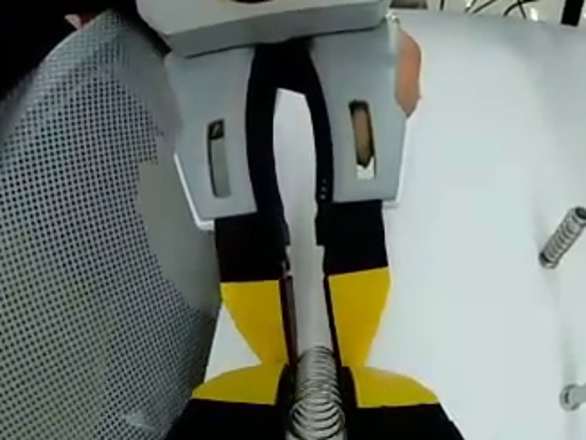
Seen from the camera, of the spot at [338, 196] and the spot at [468, 83] the further one is the spot at [468, 83].
The camera's distance to the spot at [520, 67] comes out to 0.345 meters.
Along the camera's viewing axis, the spot at [329, 135] is 0.123 meters out.
Looking through the camera, the spot at [284, 291] is about 0.126 meters away.
The camera is separated from the spot at [315, 290] by 0.247 meters.
The spot at [493, 180] sits 0.270 meters from the camera.
